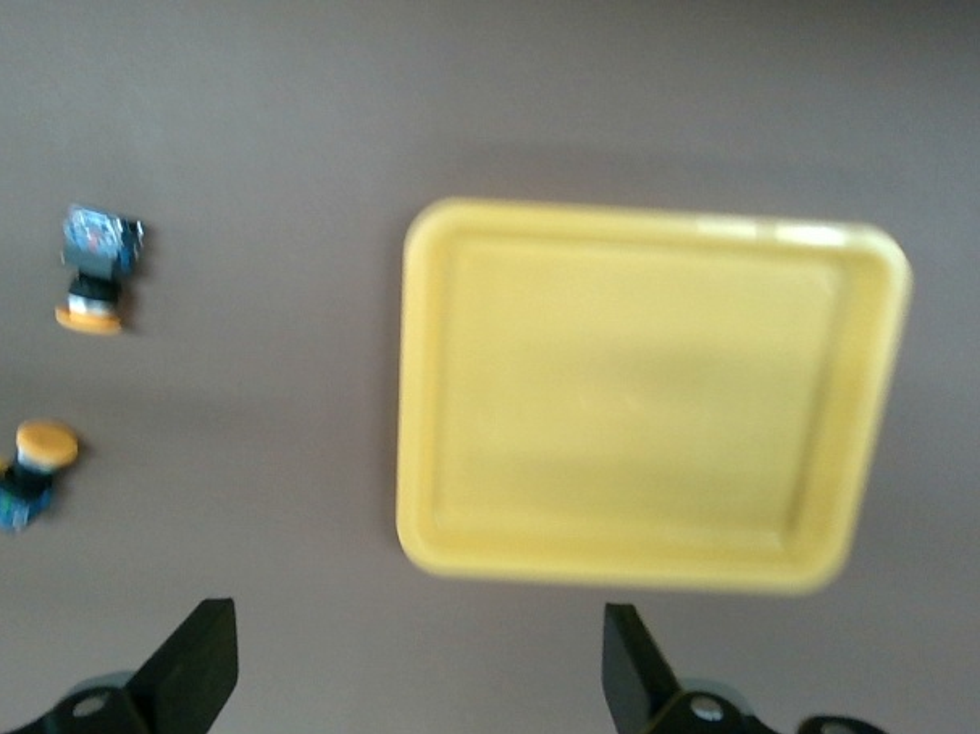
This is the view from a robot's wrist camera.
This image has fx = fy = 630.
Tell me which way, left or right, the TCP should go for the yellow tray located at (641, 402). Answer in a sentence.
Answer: The answer is right.
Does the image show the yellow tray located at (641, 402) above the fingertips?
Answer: Yes.
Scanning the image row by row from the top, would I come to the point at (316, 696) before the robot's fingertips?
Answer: No.
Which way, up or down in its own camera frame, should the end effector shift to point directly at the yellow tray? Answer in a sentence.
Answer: Nudge it up.
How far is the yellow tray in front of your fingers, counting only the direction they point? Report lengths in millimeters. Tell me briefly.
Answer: About 296 millimetres.
